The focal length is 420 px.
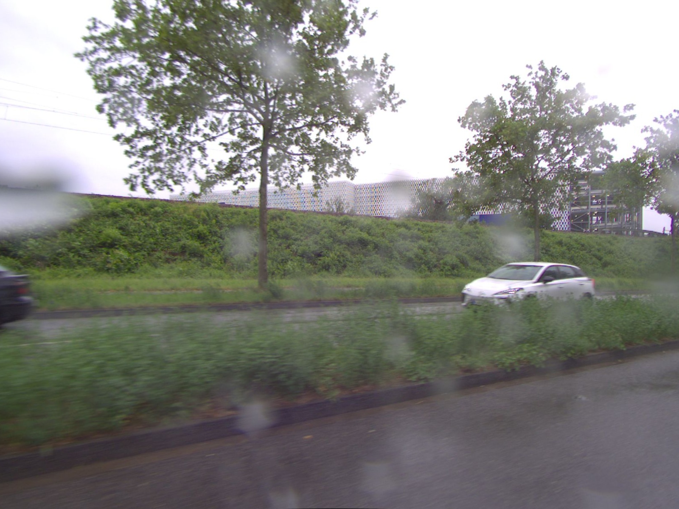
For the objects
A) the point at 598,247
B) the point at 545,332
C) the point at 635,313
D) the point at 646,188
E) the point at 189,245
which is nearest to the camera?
the point at 545,332

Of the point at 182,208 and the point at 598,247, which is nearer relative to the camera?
the point at 182,208

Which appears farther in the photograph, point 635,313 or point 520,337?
point 635,313

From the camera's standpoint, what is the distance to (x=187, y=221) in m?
28.7

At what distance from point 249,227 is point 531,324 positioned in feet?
88.0

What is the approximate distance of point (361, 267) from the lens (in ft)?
100

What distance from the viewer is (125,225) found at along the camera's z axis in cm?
2676

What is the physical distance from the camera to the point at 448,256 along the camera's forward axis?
35192 mm

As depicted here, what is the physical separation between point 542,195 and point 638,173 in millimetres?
10154

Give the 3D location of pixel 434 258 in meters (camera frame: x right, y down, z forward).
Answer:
(8.10, 0.35, 35.61)

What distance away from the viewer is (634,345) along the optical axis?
7.15 metres

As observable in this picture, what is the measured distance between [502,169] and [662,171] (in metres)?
16.8

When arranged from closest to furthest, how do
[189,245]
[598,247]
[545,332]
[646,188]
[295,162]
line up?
[545,332], [295,162], [189,245], [646,188], [598,247]

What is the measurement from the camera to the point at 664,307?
26.4 ft

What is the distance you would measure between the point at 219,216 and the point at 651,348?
27431 mm

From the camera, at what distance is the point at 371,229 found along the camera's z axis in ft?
117

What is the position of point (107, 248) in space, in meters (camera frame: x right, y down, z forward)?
(-13.72, -0.36, 24.64)

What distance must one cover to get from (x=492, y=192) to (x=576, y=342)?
14.3 m

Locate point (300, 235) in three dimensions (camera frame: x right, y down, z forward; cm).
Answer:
(-309, -140, 3271)

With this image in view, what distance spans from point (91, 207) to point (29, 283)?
74.1ft

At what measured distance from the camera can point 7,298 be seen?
717cm

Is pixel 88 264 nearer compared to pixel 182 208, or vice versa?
pixel 88 264

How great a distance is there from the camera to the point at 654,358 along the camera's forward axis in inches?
279
